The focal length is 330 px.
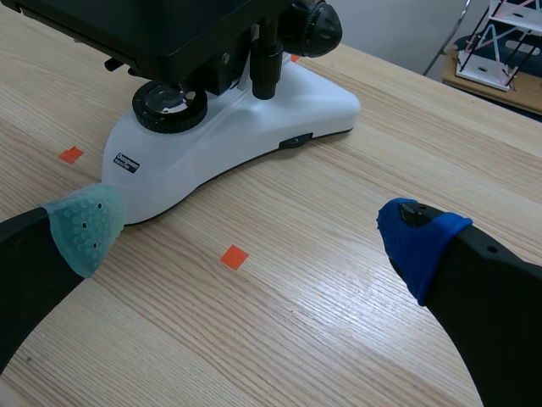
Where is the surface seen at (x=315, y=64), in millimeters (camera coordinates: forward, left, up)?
(484, -57, 201)

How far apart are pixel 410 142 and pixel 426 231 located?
0.352 meters

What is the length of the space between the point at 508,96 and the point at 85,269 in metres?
1.169

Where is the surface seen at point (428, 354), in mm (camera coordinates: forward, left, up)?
(274, -127, -127)

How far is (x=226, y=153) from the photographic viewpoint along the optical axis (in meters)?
0.320

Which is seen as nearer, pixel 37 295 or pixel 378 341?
pixel 37 295

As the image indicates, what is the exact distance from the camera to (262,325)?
27.5 cm

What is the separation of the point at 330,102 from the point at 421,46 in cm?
116.7

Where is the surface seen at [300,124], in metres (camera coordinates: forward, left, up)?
(0.353, -0.025, 0.082)

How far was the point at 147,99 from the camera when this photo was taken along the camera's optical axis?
0.935 ft

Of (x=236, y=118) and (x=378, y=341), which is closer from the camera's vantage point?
(x=378, y=341)

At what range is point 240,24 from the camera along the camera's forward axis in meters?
0.202

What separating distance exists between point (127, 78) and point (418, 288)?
44.9 cm

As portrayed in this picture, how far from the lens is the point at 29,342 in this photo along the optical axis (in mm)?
252

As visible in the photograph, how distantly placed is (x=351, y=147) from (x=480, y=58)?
917 mm

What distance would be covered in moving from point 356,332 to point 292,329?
54 mm

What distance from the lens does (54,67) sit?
16.94 inches

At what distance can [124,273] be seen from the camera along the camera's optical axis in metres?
0.288

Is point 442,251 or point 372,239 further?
point 372,239

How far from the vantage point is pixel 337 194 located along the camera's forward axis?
357 millimetres

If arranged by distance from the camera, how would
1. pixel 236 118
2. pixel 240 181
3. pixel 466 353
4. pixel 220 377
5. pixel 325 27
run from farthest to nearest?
pixel 240 181, pixel 236 118, pixel 325 27, pixel 220 377, pixel 466 353

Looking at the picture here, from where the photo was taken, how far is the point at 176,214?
0.326 m

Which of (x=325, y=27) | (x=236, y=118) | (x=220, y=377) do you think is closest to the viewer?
(x=220, y=377)
